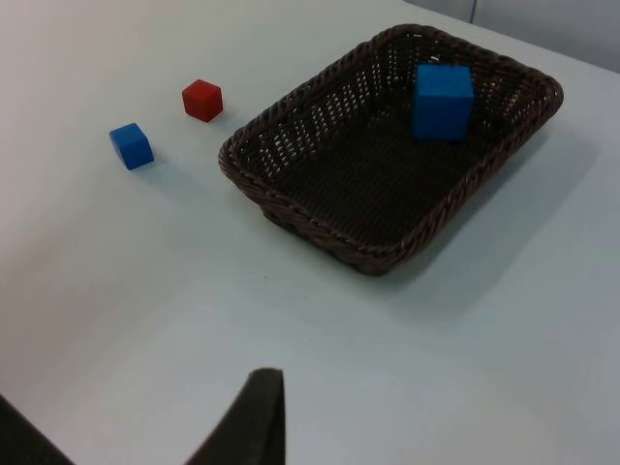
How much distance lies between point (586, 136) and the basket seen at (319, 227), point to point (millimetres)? Just about 334 millimetres.
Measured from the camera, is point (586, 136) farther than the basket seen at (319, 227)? yes
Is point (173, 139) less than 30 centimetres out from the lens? no
